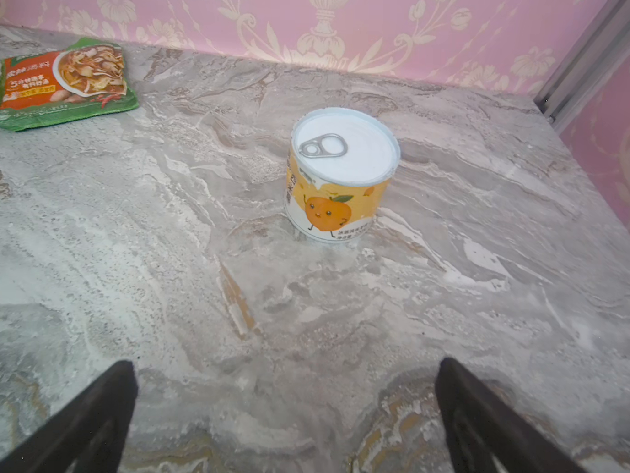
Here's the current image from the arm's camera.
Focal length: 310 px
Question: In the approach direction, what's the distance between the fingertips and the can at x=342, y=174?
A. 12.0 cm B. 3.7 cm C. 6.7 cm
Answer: A

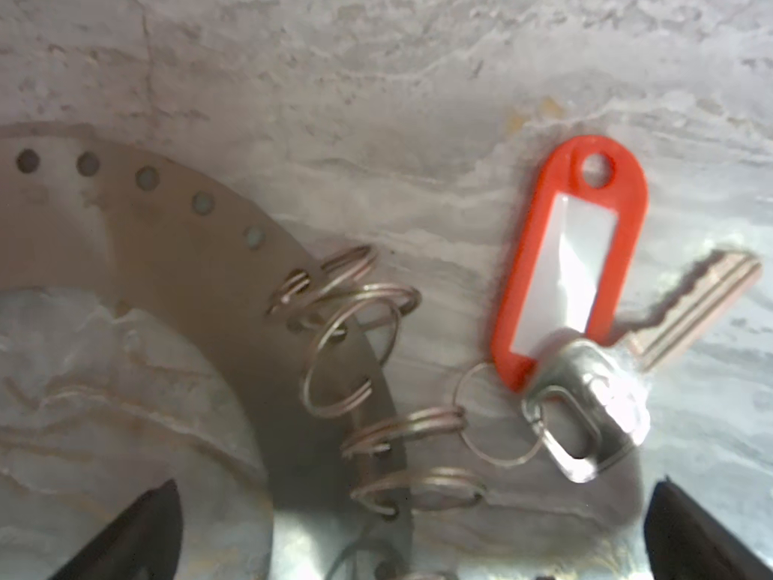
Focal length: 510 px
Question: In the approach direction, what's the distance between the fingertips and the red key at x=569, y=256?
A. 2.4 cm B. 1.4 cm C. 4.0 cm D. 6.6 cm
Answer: A

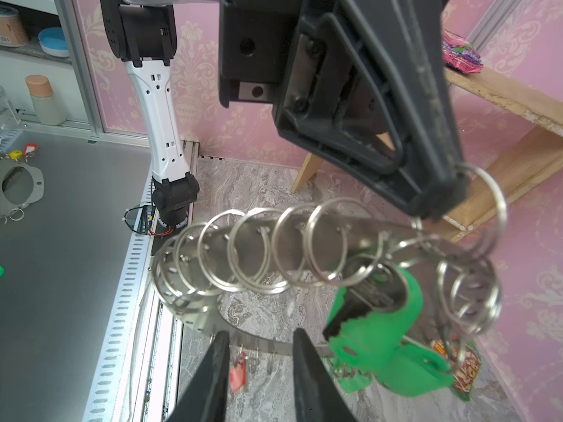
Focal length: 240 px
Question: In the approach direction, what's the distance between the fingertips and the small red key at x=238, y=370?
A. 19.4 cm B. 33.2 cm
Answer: A

